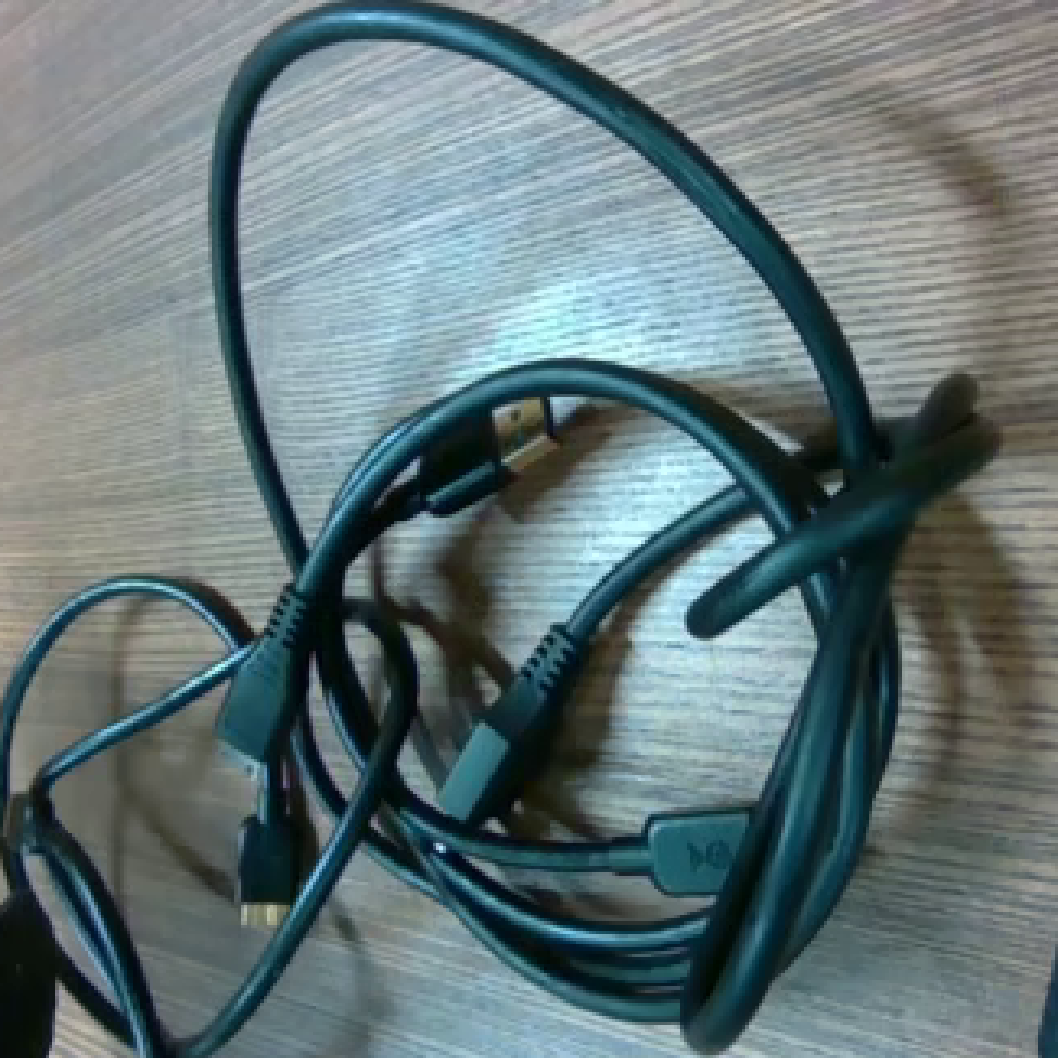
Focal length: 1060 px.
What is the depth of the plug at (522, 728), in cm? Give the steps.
Physical size ≈ 4.4 cm
Endpoints: (455, 814), (585, 648)
Size in pixels = √((585 − 455)² + (814 − 648)²) = 211 px
Depth = focal length × physical size / size in pixels = 1060 × 4.4 / 211 = 22.1 cm
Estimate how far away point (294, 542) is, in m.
0.25
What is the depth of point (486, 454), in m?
0.20
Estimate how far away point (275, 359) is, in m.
0.27
